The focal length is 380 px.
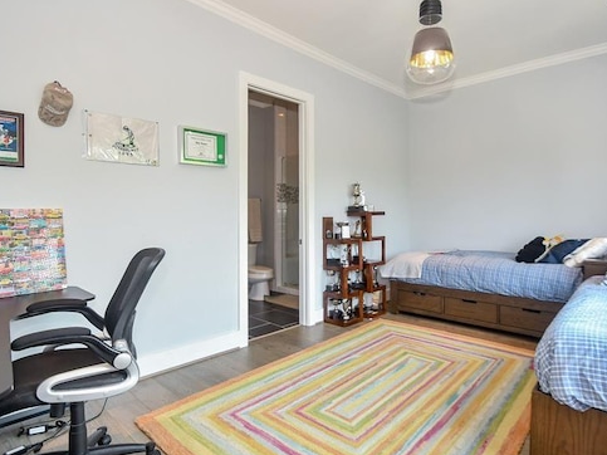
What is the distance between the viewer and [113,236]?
2523 millimetres

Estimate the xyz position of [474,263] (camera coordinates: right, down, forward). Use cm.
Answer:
(168, 35, 357)

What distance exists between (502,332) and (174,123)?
11.1 ft

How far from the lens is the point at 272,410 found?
85.9 inches

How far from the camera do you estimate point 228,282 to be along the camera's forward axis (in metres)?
3.15

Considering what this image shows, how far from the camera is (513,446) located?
1762mm

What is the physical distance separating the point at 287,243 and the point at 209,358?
2.52m

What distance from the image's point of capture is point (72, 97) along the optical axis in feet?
7.56

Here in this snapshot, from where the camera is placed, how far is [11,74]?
7.08ft

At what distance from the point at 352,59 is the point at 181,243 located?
2.62 m

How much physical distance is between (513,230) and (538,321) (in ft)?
4.44

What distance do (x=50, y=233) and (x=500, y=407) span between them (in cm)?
276

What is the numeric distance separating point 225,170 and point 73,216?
43.5 inches

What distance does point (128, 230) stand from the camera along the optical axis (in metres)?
2.59

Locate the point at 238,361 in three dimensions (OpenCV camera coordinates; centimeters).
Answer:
(-49, 101, 294)

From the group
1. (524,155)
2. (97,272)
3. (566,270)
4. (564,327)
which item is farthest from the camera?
(524,155)

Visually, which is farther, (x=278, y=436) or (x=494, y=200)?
(x=494, y=200)

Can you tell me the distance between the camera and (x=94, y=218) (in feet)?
8.05

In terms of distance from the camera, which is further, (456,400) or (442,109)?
(442,109)

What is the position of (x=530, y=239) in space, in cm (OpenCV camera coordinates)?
(259, 13, 407)

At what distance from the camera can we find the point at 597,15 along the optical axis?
9.54 feet

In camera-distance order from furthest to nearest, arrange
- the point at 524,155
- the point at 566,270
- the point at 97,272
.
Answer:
the point at 524,155 → the point at 566,270 → the point at 97,272

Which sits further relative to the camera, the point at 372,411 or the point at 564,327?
the point at 372,411
